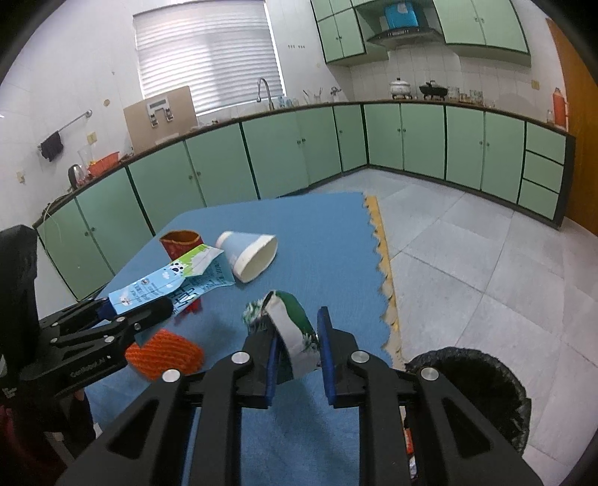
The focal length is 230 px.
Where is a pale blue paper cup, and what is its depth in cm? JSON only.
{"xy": [250, 254], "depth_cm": 30.5}
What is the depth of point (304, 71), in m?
2.019
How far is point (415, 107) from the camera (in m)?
1.558
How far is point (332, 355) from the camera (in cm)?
8.3
